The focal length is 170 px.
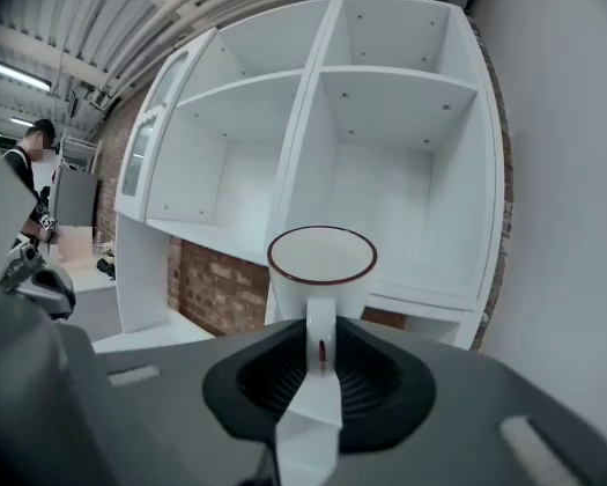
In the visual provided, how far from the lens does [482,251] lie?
17.3 centimetres

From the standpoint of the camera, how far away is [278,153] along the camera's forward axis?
53.2cm

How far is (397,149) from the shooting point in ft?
1.307

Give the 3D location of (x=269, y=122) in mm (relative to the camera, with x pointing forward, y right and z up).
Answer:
(440, -104, 343)

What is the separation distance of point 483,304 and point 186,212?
0.711 meters

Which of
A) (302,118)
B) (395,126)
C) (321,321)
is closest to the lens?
(321,321)

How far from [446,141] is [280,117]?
42.6cm

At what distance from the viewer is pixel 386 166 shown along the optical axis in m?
0.408

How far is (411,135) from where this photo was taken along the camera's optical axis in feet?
1.130

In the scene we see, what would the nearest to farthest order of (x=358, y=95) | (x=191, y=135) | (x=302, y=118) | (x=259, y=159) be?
(x=302, y=118) → (x=358, y=95) → (x=191, y=135) → (x=259, y=159)

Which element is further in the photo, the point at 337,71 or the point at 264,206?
the point at 264,206

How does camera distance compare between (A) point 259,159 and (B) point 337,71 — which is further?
(A) point 259,159

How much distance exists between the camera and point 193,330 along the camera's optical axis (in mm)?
679

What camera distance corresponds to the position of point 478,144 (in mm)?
179

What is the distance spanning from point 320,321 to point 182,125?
587 millimetres

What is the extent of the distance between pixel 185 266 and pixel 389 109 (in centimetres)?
100.2

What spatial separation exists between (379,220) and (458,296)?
10.79 inches

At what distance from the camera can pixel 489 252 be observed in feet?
0.547

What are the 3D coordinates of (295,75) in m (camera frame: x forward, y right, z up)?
(0.254, -0.025, 0.316)

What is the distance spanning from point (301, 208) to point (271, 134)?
0.404 m

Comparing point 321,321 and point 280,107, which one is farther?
point 280,107

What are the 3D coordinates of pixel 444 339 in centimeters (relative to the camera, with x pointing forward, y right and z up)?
(21.9, 23.1, -16.8)

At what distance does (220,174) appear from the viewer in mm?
567
